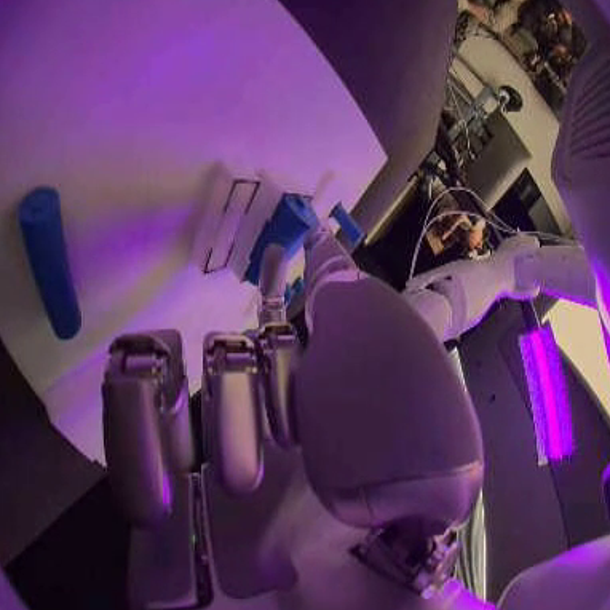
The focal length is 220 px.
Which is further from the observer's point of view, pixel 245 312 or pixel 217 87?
pixel 245 312

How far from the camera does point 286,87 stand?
3.49 inches

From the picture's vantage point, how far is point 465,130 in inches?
37.25

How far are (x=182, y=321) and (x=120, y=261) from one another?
0.085 m

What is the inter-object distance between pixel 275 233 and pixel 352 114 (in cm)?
10.3

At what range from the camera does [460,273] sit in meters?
0.351

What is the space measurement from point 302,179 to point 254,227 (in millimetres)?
60

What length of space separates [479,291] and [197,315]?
467 millimetres

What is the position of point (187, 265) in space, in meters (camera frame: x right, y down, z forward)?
(-0.074, -0.020, 0.124)

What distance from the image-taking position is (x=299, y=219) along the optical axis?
130 mm

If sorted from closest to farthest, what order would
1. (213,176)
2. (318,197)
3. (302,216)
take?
(213,176) < (302,216) < (318,197)

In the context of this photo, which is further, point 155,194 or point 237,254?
point 237,254

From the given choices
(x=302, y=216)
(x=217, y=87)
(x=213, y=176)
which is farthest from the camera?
(x=302, y=216)

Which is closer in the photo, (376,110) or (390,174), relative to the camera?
(376,110)

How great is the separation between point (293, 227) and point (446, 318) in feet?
1.080

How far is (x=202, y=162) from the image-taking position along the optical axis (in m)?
0.085

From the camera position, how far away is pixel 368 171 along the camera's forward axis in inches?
10.39

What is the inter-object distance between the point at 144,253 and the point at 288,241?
0.281 feet

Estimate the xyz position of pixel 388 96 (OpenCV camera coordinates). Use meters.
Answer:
(0.080, -0.163, 0.162)

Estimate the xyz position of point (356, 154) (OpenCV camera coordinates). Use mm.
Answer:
(54, -129, 204)

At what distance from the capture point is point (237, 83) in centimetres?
7.0

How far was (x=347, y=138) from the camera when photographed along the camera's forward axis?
16.8cm

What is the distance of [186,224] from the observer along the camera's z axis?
10.2 centimetres
